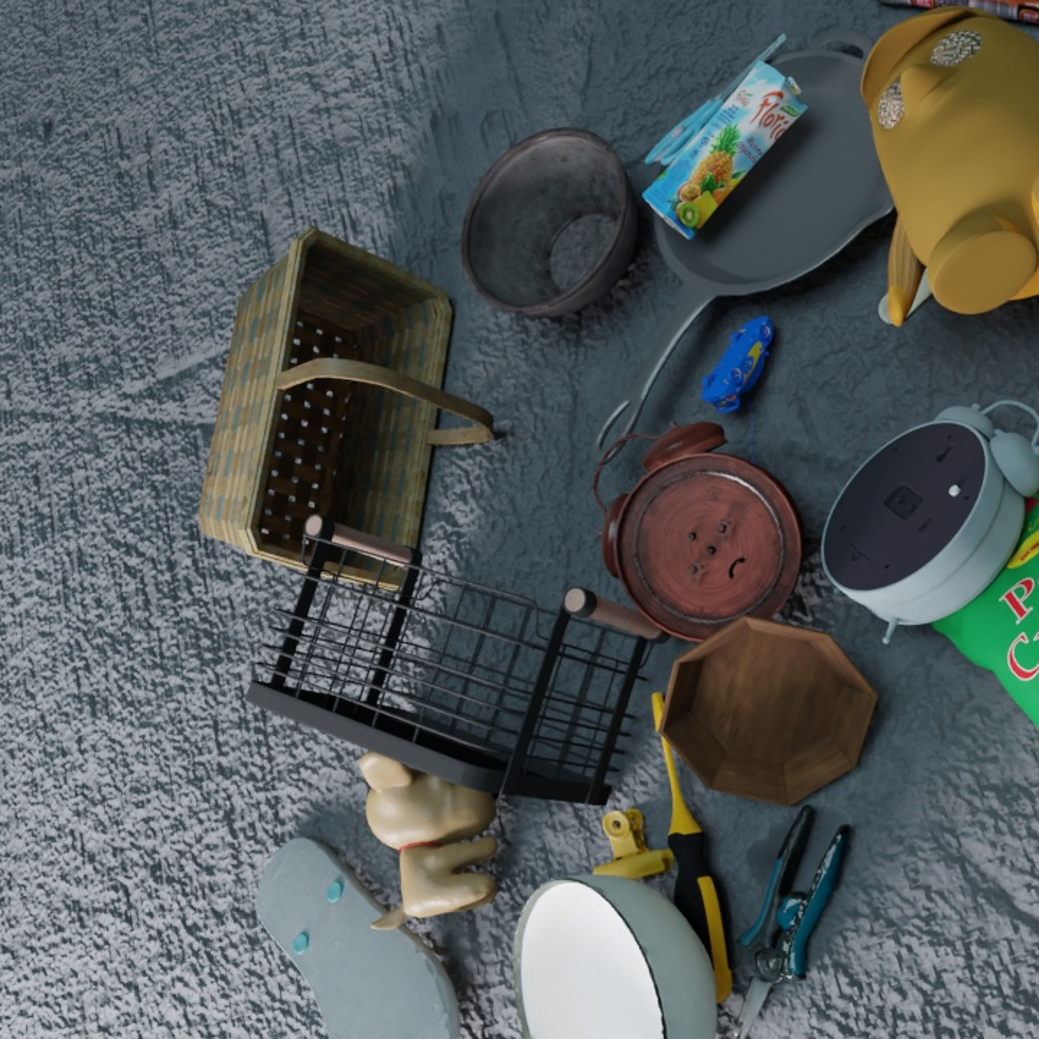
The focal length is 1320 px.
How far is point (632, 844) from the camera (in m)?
0.856
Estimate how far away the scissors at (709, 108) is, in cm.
95.2
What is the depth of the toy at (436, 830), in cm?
90.1
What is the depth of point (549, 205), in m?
0.960
